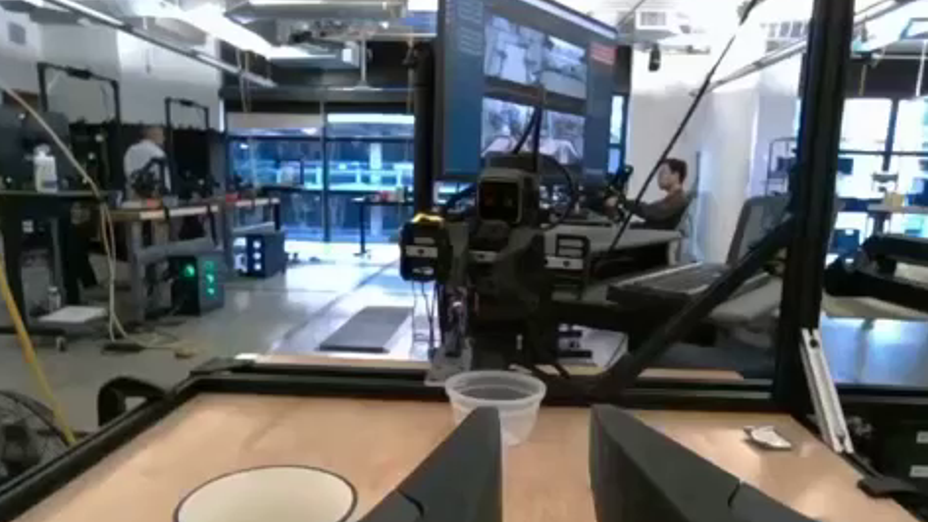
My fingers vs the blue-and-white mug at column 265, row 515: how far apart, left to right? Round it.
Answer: 13 cm to the left.
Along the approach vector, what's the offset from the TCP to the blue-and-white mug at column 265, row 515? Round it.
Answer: 19 cm.
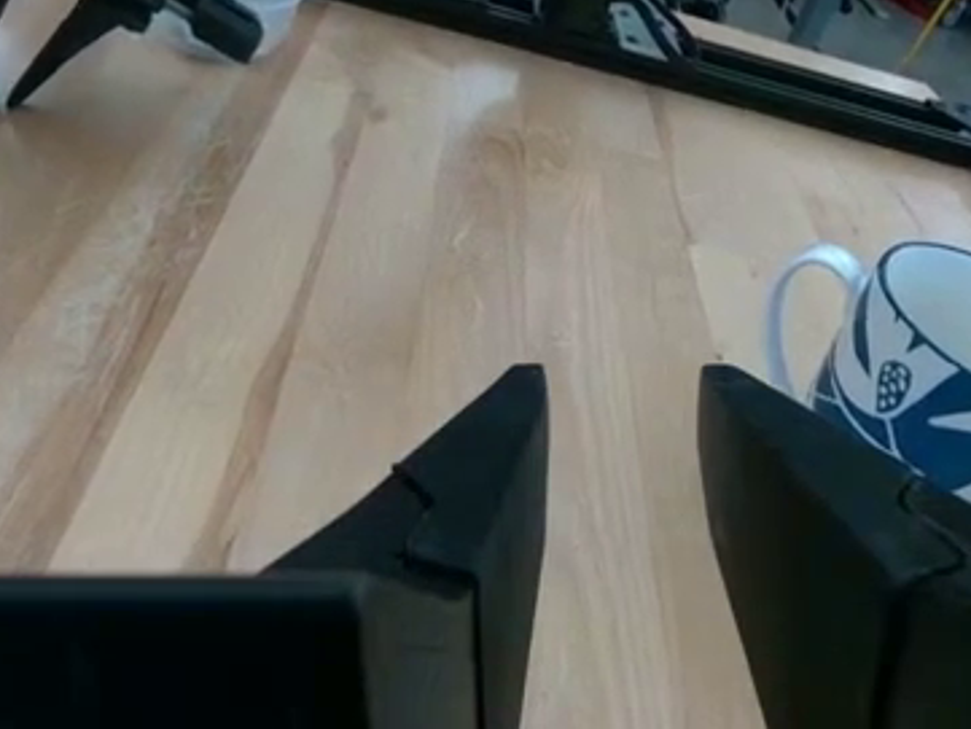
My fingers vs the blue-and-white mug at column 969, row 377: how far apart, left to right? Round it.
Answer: 12 cm to the right.
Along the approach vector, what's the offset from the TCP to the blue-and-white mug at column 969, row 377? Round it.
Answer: 13 cm.
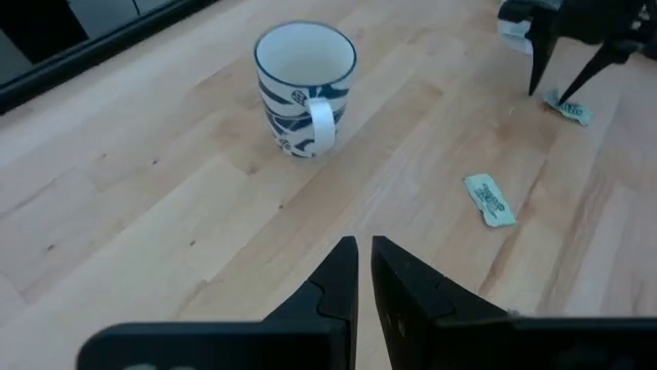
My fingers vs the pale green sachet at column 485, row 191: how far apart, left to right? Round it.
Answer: 15 cm to the right.
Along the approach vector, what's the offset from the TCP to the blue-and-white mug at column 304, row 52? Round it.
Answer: 24 cm.
